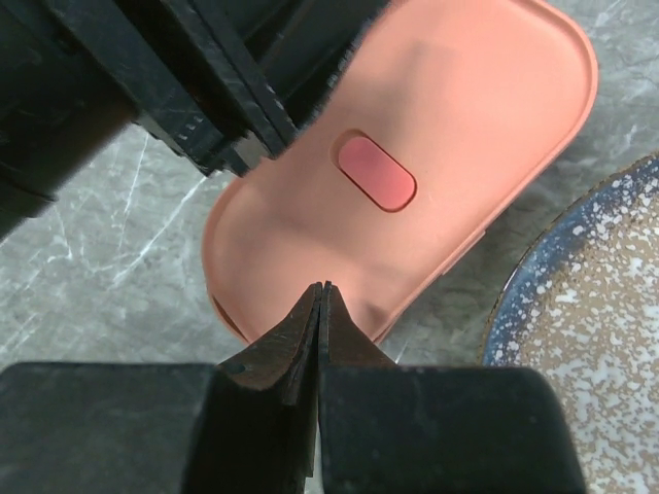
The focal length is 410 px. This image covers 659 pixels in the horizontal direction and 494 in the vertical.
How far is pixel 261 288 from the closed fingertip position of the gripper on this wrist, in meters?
0.05

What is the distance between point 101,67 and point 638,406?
0.24m

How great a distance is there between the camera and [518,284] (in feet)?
0.64

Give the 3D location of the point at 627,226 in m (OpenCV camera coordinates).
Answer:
(0.138, -0.008, 0.191)

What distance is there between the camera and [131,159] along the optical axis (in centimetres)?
28.6

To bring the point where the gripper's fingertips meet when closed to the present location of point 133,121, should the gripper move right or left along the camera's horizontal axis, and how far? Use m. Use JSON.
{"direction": "left", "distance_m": 0.049}

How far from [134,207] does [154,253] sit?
0.04 meters

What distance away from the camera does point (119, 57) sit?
0.08 m

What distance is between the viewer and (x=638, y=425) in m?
0.19

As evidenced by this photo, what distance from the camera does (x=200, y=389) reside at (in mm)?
33

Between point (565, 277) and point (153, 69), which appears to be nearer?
point (153, 69)

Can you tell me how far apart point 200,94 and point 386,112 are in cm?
9.7

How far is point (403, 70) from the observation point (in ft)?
0.58

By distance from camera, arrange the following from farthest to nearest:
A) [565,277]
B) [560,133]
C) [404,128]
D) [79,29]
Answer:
[565,277] → [404,128] → [560,133] → [79,29]

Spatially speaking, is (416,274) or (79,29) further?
(416,274)

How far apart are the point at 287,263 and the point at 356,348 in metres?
0.10

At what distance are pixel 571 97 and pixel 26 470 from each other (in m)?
0.18

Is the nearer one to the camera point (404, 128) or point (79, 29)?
point (79, 29)

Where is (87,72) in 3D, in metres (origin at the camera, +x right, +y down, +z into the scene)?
(-0.054, -0.037, 0.087)

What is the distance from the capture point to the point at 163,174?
278 millimetres

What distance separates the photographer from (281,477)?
67 mm

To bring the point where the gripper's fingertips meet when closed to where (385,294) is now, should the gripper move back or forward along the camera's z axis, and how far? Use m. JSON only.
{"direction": "forward", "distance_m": 0.022}

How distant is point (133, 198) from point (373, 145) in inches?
7.54

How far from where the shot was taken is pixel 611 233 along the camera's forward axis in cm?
19.2

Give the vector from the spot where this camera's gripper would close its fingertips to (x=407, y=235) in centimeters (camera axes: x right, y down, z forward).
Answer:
(3.5, -2.2, 2.2)

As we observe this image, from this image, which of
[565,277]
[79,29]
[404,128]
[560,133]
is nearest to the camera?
[79,29]

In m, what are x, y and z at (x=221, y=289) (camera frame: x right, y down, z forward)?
(-0.056, 0.022, 0.197)
